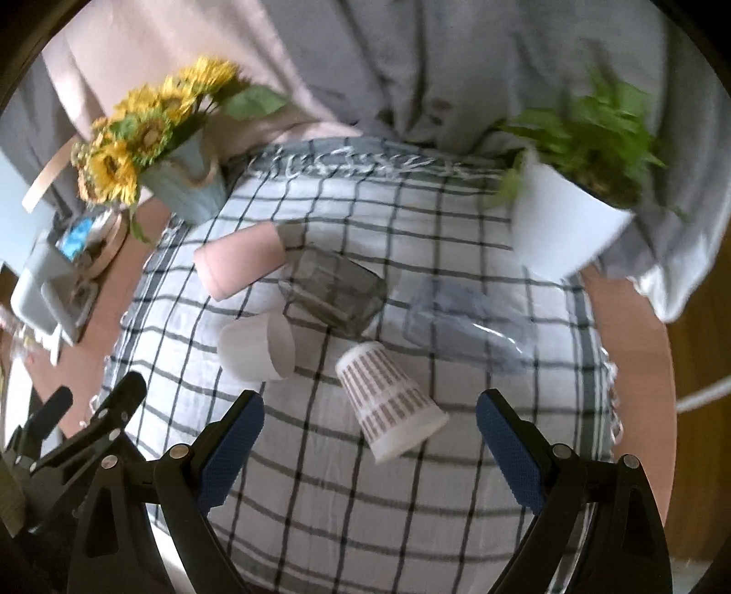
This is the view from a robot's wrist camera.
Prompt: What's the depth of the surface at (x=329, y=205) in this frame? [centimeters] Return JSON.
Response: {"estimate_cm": 39.5}

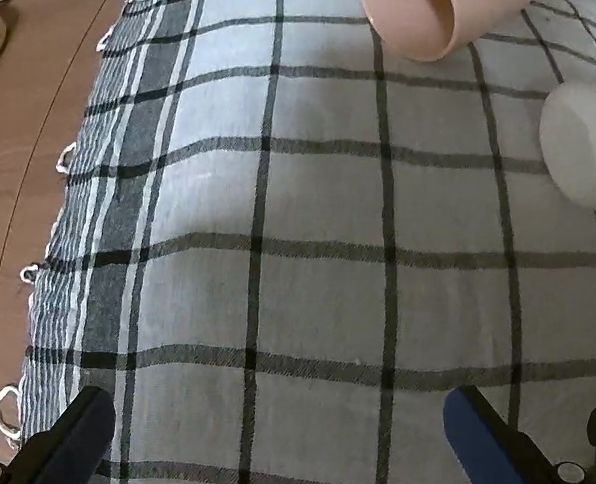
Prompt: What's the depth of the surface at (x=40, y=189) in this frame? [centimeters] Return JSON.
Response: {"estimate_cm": 22.3}

